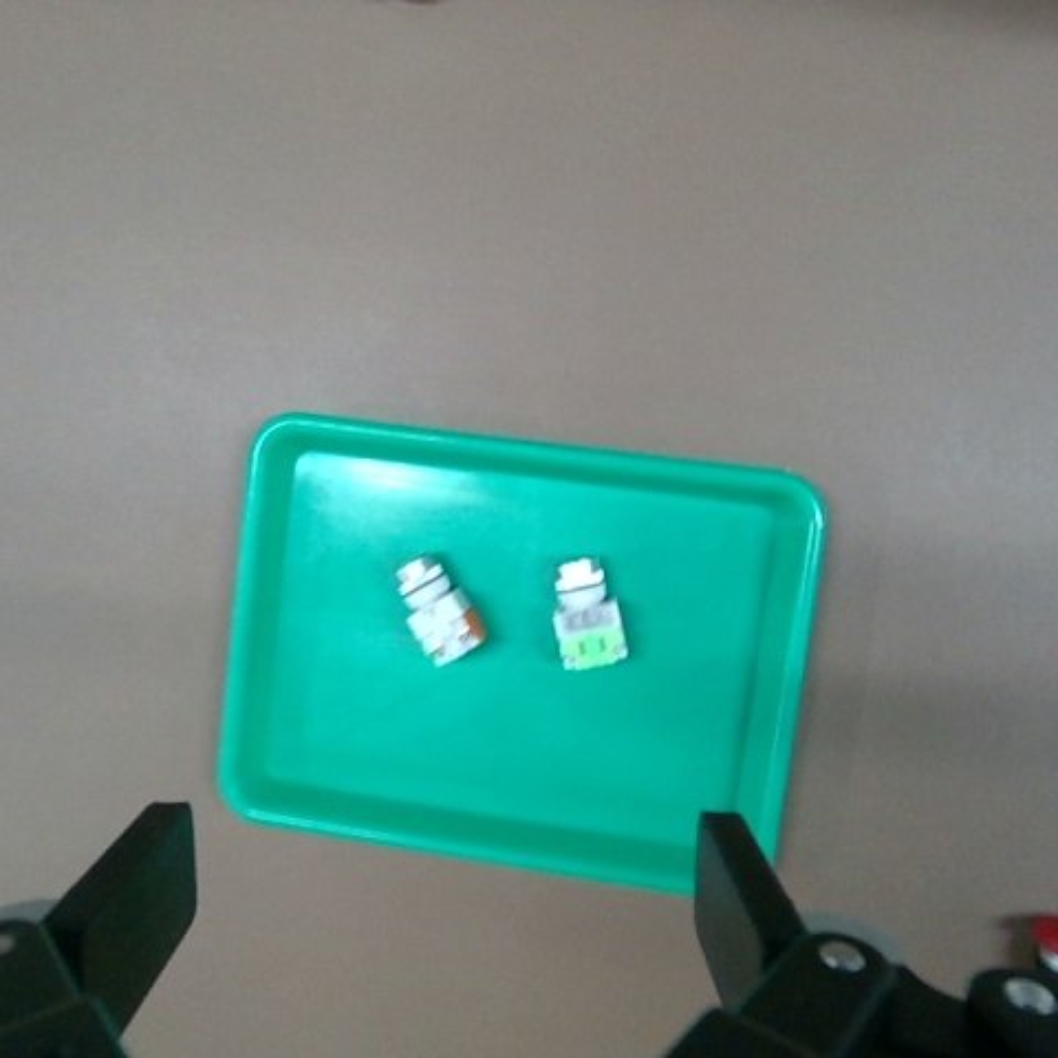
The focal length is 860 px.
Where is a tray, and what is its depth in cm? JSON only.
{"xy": [318, 761], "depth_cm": 54.3}
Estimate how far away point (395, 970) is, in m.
0.547
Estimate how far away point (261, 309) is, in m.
0.526
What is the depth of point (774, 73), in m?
0.490
